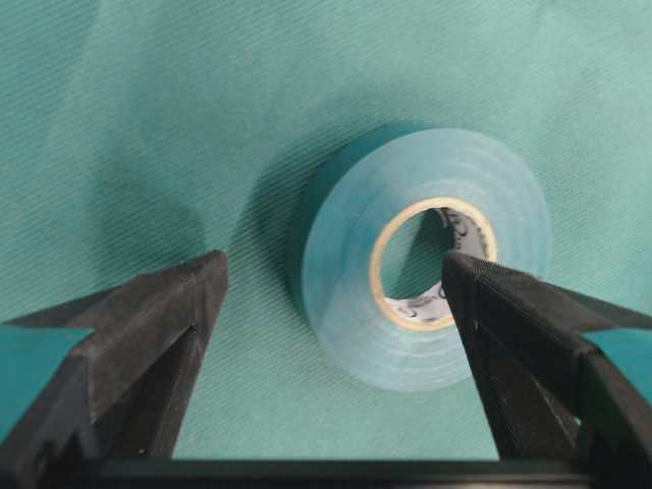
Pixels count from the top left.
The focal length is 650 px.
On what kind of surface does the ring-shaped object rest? The ring-shaped object rests on a teal fabric surface.
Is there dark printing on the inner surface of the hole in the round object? Yes, dark printing is visible on the inner surface of the hole.
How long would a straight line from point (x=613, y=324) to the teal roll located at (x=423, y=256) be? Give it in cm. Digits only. 9.6
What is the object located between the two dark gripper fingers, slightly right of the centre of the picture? A roll of tape
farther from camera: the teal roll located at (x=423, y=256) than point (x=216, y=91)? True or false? True
